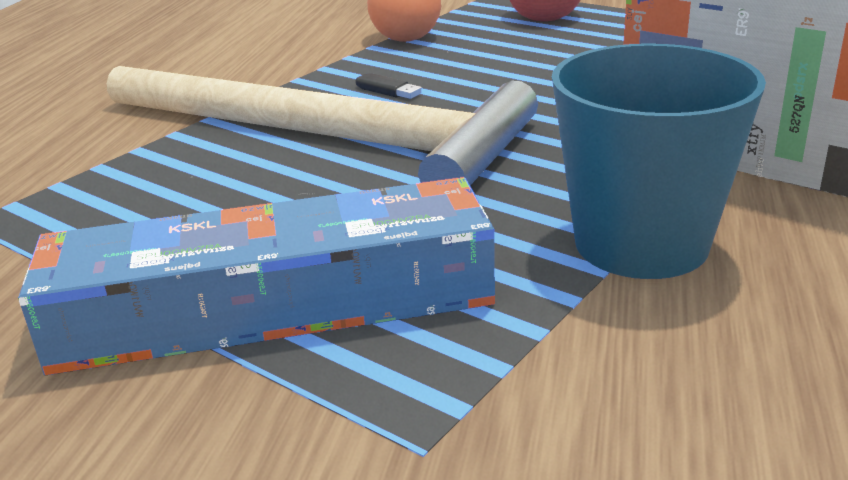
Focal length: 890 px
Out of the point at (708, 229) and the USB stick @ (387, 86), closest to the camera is the point at (708, 229).
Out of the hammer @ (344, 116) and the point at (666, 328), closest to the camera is the point at (666, 328).
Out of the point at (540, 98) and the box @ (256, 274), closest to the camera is the box @ (256, 274).
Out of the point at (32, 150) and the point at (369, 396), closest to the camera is the point at (369, 396).
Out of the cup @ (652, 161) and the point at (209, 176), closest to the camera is the cup @ (652, 161).
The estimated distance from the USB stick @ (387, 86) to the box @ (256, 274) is 10.7 inches.
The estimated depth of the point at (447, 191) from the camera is 15.1 inches.
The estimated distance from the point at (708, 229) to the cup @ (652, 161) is 2.0 inches.
